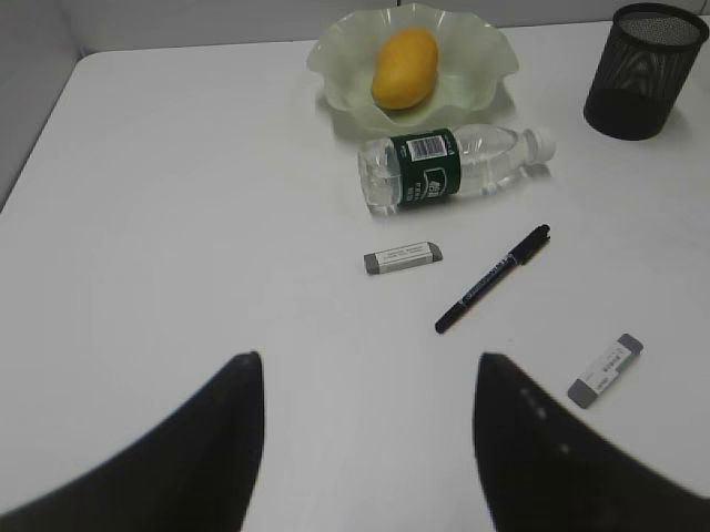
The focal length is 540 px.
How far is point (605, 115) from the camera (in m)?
0.541
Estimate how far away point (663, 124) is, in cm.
54.5
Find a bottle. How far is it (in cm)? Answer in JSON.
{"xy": [467, 160], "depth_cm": 47.0}
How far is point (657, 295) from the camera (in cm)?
42.3
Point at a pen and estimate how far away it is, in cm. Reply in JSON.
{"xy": [521, 254], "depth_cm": 44.2}
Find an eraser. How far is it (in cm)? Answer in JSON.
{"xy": [417, 254], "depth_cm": 44.5}
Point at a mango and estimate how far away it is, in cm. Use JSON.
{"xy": [405, 74], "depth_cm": 55.2}
